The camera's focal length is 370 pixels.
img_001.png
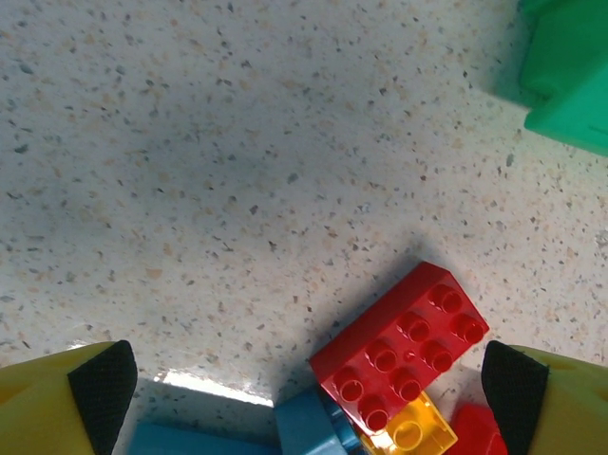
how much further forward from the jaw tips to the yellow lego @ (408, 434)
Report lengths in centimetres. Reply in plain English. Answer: Along the gripper's pointing direction, the yellow lego @ (408, 434) lies ahead of the fingertips by 3 centimetres.
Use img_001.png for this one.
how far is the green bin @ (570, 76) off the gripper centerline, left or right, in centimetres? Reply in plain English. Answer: Laterally, the green bin @ (570, 76) lies away from the gripper tips by 9 centimetres right.
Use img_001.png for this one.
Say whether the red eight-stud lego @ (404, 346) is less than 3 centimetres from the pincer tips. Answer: No
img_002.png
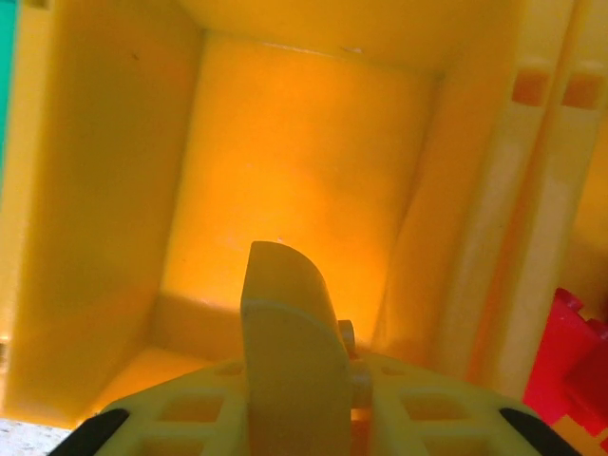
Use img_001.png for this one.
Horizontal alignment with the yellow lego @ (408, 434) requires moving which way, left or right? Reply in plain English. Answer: With respect to the fingers, the yellow lego @ (408, 434) is located on the right.
